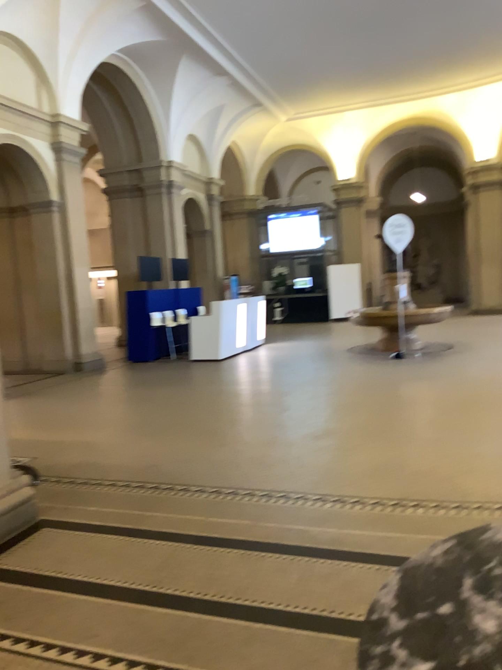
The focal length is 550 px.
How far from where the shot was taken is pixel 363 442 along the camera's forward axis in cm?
472

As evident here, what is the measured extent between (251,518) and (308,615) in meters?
1.08

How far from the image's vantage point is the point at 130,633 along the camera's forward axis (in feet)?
7.63

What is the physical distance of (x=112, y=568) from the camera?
2.88 metres

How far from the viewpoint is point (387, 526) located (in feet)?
10.3

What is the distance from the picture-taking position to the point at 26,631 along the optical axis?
2.38 m

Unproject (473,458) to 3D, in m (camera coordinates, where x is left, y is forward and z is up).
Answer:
(-1.67, 4.11, -0.97)

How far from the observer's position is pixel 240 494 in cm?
380

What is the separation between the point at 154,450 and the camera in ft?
15.8

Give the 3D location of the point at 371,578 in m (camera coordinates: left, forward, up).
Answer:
(-0.58, 2.62, -1.19)

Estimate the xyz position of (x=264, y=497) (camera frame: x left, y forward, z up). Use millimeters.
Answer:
(-96, 3725, -1144)

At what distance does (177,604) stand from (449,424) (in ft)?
10.7

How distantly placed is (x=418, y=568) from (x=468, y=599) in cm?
7

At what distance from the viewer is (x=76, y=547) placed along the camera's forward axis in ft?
10.4

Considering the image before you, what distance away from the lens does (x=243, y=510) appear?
3529 mm
